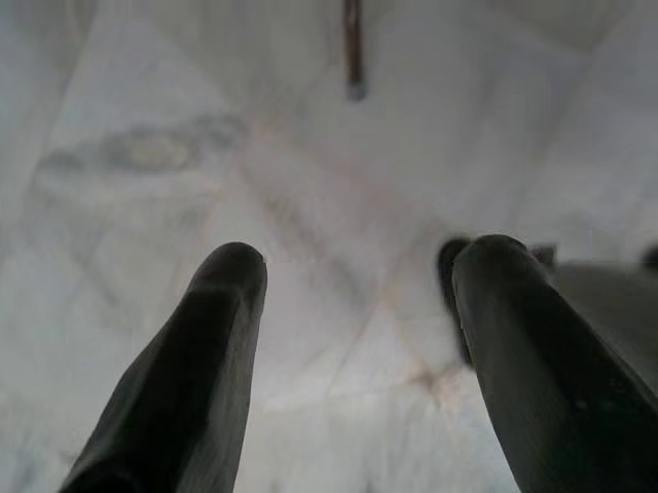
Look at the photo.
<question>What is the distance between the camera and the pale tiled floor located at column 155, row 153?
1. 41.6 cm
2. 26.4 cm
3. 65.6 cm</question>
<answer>3.</answer>
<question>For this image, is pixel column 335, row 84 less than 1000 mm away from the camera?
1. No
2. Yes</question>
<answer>2.</answer>
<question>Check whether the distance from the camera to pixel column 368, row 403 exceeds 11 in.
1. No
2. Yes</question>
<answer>2.</answer>
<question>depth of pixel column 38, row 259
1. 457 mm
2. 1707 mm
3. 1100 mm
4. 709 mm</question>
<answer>4.</answer>
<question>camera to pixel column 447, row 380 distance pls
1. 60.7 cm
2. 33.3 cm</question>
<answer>1.</answer>
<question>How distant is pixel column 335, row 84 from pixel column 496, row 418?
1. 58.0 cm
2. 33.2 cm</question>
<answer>1.</answer>
